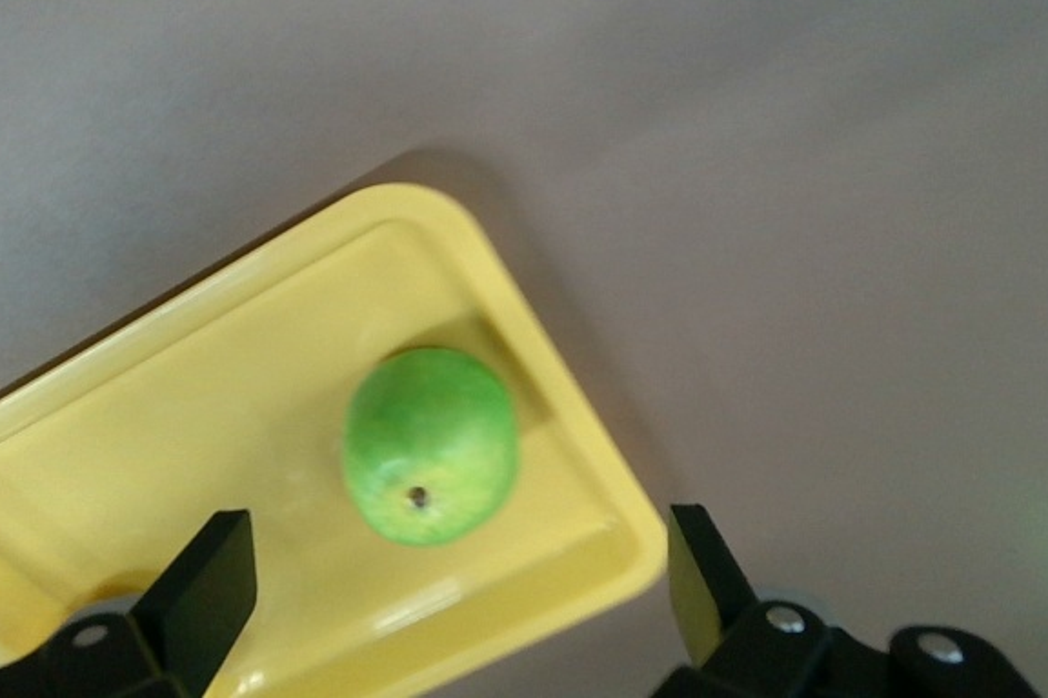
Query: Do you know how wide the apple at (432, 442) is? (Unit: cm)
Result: Around 7.2 cm
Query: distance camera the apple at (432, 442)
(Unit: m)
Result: Around 0.279 m
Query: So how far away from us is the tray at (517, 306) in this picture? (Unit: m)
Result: Around 0.295 m
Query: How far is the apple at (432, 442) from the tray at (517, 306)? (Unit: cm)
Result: Around 6.5 cm
